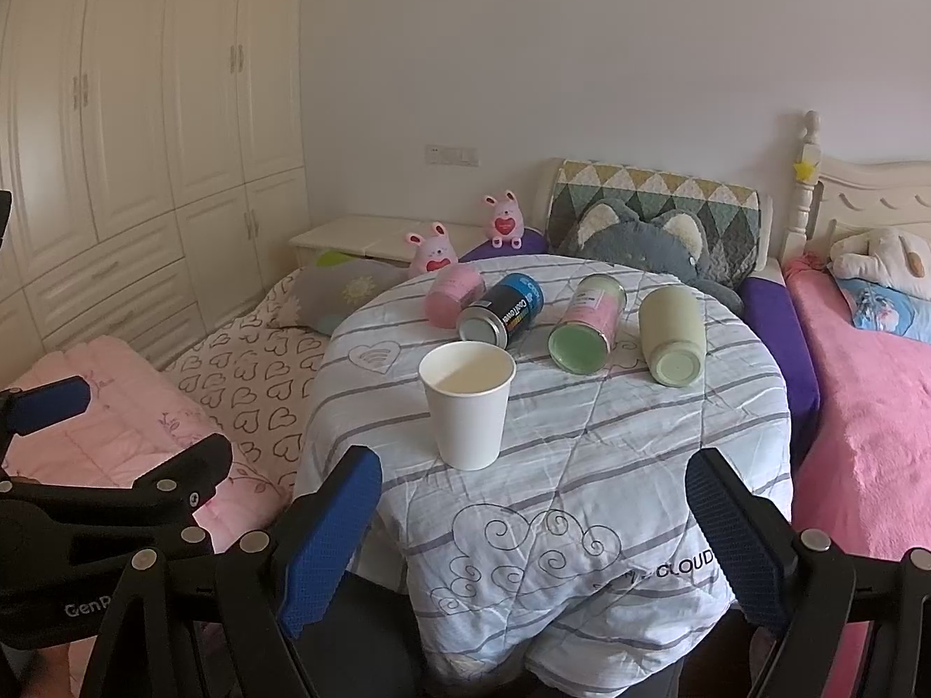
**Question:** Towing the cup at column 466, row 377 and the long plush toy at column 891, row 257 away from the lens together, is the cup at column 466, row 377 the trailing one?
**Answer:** yes

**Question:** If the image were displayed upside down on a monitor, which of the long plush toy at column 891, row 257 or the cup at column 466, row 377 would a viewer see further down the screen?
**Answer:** the long plush toy

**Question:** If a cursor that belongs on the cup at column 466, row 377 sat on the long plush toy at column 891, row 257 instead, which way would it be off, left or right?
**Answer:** right

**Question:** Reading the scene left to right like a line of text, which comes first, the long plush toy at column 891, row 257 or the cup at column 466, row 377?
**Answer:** the cup

